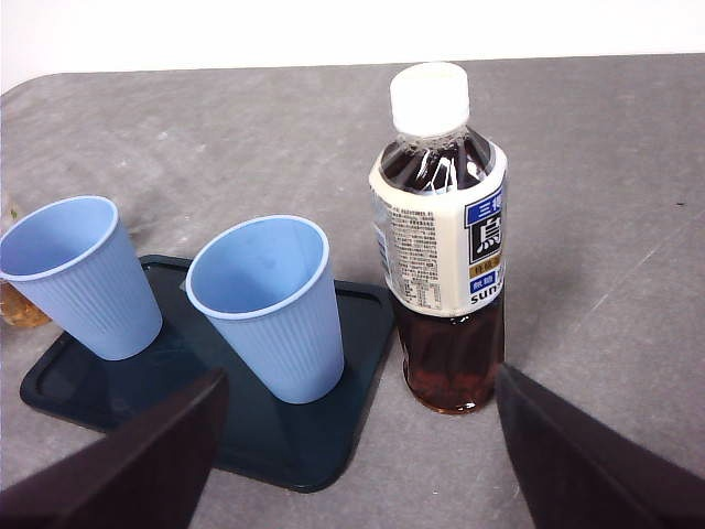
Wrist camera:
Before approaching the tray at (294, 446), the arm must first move 0.042 m left and 0.147 m down.
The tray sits 0.310 m from the camera.
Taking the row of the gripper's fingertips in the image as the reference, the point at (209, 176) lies above it.
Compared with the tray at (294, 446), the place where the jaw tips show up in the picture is higher.
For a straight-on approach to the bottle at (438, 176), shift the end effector 0.030 m right and 0.032 m up.
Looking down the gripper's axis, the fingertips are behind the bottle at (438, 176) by 0.094 m.
